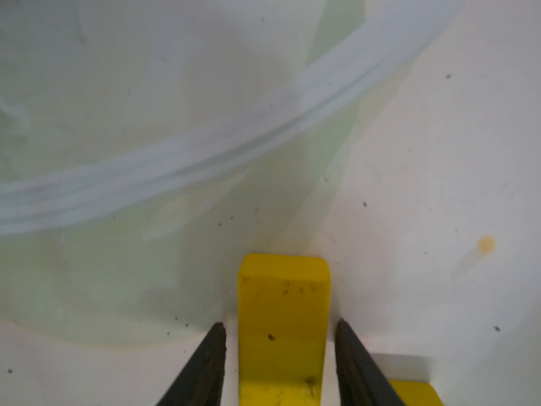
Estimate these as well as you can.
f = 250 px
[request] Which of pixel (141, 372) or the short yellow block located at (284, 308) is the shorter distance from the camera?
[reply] the short yellow block located at (284, 308)
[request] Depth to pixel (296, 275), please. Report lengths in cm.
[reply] 7.9cm
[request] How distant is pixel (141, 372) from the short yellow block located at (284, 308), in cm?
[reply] 8.1cm
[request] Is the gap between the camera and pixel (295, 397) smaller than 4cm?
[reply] no
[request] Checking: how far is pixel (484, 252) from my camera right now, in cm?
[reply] 8.6cm
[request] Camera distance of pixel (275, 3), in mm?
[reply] 77mm
